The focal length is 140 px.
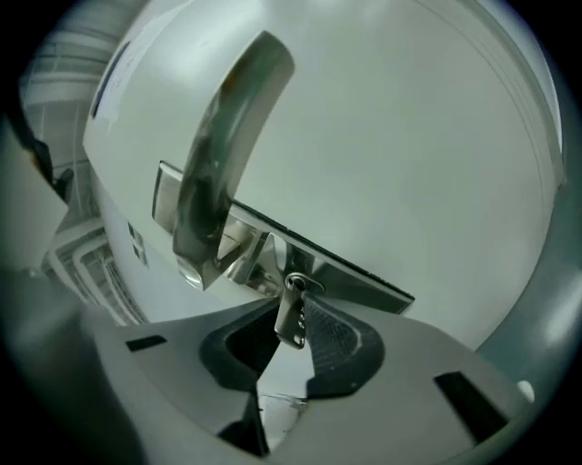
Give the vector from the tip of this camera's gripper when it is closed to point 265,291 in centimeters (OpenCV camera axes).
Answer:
(-2.3, 1.4, 3.3)

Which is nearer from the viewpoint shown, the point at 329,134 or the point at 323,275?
the point at 329,134

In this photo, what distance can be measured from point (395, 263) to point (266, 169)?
142mm

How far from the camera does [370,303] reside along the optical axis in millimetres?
133

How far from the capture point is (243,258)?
130 millimetres

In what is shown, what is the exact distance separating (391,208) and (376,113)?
0.08 metres

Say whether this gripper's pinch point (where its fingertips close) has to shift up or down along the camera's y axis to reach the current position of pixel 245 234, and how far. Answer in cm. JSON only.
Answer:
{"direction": "up", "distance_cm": 4.8}

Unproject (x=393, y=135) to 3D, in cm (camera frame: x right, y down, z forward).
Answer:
(7.8, -7.3, 8.0)

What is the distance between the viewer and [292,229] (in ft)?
0.37

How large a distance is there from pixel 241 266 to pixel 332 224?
97mm

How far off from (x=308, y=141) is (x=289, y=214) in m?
0.06

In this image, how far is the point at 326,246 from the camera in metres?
0.12

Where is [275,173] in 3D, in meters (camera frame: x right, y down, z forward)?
(-0.013, -0.045, 0.103)

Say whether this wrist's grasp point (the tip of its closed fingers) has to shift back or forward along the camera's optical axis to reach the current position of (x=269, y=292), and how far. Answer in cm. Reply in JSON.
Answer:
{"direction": "forward", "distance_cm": 3.2}

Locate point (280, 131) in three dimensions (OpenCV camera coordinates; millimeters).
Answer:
(-9, -76, 92)

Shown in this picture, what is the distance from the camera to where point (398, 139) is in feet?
0.26

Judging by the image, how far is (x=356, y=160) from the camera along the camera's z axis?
0.09 metres

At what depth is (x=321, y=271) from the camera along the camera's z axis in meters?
0.13

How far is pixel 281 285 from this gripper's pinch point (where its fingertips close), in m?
0.03

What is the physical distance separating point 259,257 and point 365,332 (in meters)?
0.10

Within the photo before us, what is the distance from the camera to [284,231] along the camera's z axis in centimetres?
11.6

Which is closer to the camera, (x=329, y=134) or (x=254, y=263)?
(x=329, y=134)

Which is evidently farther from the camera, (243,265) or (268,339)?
(243,265)

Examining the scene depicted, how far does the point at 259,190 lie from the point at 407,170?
122 millimetres

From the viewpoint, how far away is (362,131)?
0.08 m
